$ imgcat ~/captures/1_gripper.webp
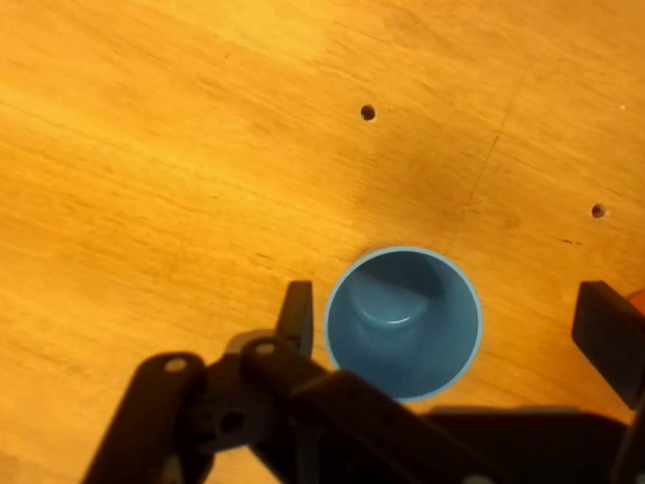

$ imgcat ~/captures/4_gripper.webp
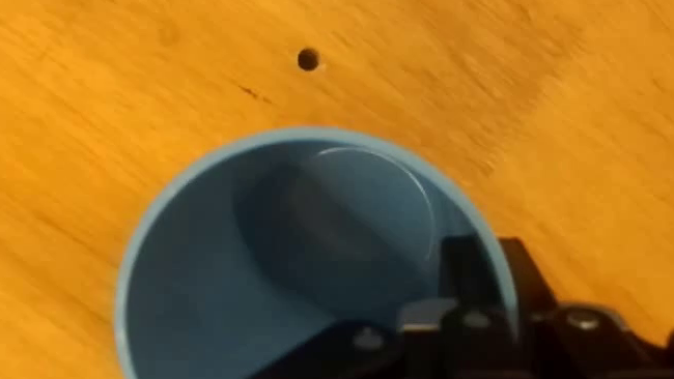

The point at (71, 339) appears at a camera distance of 316 mm.
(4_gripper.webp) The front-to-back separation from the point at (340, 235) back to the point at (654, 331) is 142 mm.
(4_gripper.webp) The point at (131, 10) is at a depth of 313 mm.
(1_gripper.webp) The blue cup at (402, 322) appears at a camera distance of 328 mm.
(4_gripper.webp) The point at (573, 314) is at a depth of 129 mm.
